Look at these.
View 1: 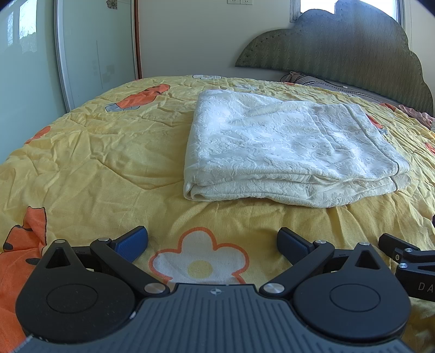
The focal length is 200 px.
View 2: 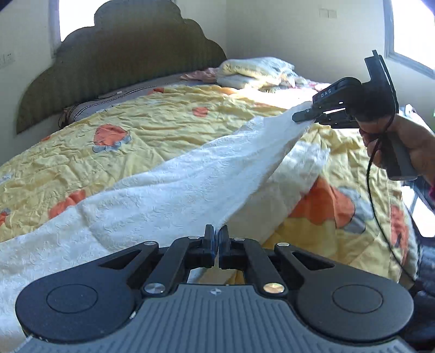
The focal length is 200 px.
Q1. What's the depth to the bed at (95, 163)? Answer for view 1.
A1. That's 217 mm.

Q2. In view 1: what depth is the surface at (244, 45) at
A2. Roughly 1174 mm from the viewpoint.

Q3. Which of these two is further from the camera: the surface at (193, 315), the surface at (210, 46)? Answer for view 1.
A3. The surface at (210, 46) lies farther out.

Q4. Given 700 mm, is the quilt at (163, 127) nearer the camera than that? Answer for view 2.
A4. yes

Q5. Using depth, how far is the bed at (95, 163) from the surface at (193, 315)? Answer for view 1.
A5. That's roughly 227 mm.

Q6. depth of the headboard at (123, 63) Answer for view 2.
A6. I'd say 1214 mm.

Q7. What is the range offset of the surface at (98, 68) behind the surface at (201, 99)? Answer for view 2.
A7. The surface at (98, 68) is 468 mm farther back.

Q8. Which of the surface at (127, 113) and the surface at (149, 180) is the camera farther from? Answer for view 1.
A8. The surface at (127, 113) is more distant.

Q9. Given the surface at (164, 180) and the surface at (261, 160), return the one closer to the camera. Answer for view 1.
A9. The surface at (261, 160) is closer to the camera.

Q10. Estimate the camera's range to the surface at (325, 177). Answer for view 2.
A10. The surface at (325, 177) sits about 275 mm away.

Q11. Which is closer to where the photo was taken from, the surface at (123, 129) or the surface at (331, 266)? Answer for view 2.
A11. The surface at (331, 266) is closest.

